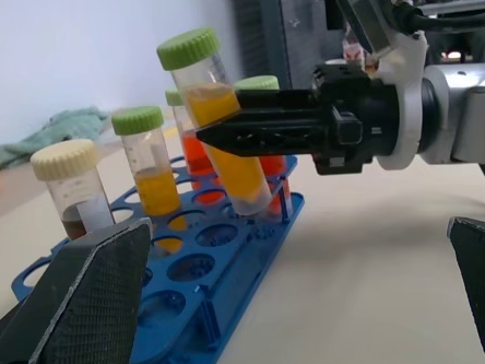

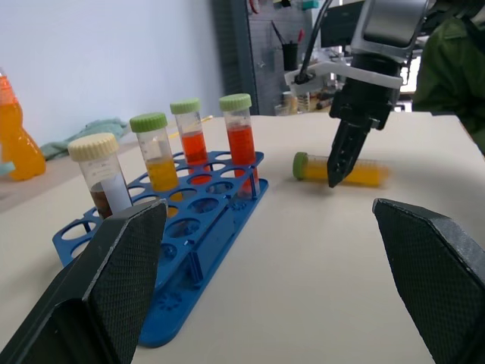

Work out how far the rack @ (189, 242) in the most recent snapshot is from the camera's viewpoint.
about 22 cm

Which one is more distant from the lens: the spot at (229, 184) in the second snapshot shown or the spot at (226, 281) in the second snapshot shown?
the spot at (229, 184) in the second snapshot shown

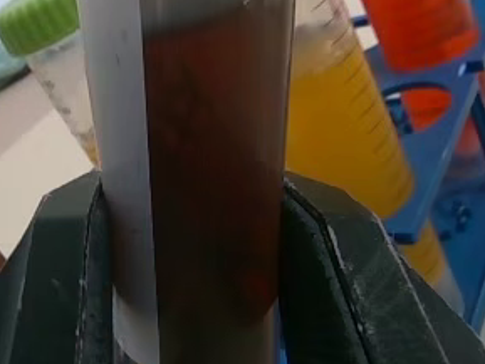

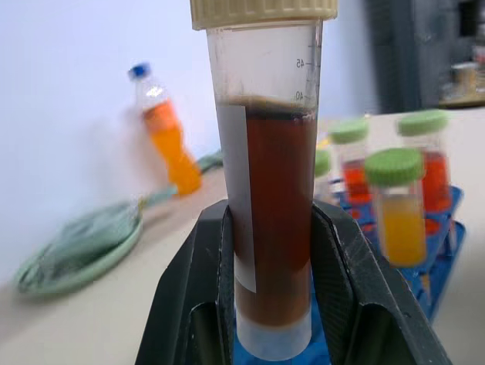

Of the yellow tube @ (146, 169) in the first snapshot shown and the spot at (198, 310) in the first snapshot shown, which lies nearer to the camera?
the spot at (198, 310) in the first snapshot shown

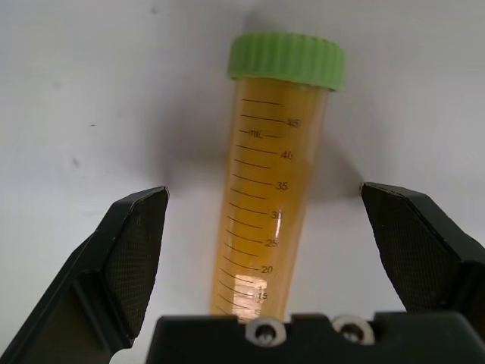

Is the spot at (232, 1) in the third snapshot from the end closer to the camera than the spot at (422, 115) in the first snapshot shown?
yep

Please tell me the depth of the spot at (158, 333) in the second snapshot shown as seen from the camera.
about 20 cm

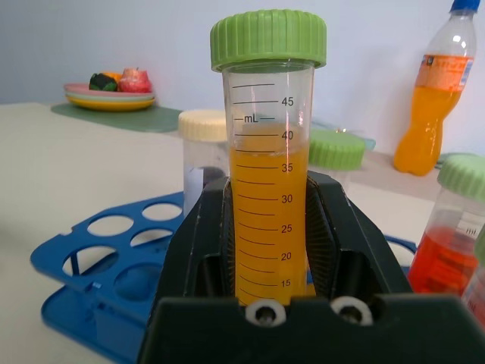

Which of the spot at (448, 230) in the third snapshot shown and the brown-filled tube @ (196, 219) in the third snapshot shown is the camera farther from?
the spot at (448, 230) in the third snapshot shown

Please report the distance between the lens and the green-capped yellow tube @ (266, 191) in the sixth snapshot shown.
about 9 cm

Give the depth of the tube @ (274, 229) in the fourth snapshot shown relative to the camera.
about 8 cm

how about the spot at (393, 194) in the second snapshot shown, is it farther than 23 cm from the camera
yep

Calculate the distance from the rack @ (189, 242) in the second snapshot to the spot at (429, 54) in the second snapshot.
about 107 cm

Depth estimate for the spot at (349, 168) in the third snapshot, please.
about 15 cm

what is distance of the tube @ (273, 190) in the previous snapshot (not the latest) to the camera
about 10 cm

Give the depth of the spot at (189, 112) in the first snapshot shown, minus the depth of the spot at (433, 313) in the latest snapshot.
22 cm

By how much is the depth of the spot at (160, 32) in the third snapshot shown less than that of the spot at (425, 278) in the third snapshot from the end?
13 cm

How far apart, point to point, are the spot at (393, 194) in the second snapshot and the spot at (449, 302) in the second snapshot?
about 29 cm

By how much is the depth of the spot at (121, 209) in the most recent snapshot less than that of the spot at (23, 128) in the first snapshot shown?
58 cm

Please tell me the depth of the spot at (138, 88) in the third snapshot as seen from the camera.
about 7 cm

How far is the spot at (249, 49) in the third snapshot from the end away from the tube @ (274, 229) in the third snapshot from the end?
about 4 cm

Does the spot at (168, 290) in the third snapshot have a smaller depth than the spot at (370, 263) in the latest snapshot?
nope

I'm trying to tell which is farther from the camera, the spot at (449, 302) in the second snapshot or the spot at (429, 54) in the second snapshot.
the spot at (429, 54) in the second snapshot

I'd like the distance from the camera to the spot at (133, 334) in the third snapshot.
about 9 cm

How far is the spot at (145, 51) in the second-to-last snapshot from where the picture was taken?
about 11 cm

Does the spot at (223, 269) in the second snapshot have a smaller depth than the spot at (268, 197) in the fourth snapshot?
nope

